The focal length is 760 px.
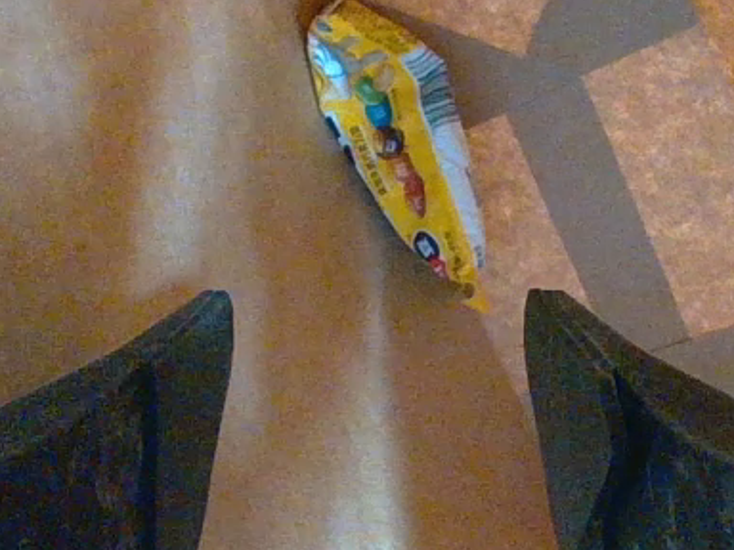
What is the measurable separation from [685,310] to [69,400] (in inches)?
10.13

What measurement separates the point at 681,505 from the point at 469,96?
240 mm

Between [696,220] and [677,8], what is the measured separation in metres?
0.080

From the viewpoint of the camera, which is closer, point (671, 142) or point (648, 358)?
point (648, 358)

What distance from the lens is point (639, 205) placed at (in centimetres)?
28.5

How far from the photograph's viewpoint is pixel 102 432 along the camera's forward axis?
0.287 feet

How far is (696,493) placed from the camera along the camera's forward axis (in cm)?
6.6

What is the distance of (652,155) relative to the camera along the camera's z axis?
277 millimetres

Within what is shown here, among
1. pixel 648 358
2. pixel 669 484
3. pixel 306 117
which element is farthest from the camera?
pixel 306 117

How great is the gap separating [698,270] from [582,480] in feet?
0.680

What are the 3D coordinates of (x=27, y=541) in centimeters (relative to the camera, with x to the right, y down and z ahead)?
(-3.0, 2.4, 7.1)

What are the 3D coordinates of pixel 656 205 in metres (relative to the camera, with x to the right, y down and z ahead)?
(0.112, -0.027, 0.283)

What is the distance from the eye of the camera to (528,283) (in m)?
0.312

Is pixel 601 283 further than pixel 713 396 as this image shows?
Yes

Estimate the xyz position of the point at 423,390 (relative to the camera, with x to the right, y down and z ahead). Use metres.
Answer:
(0.020, 0.040, 0.268)

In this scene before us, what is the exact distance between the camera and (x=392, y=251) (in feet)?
0.917

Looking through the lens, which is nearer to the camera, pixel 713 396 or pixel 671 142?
pixel 713 396

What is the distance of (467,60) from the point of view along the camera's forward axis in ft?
0.938

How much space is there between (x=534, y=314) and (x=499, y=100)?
0.167 m

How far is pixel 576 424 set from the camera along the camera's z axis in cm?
10.9

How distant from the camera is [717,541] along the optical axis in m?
0.062

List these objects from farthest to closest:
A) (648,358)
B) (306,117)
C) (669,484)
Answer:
(306,117), (648,358), (669,484)

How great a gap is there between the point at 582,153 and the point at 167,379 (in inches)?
8.56
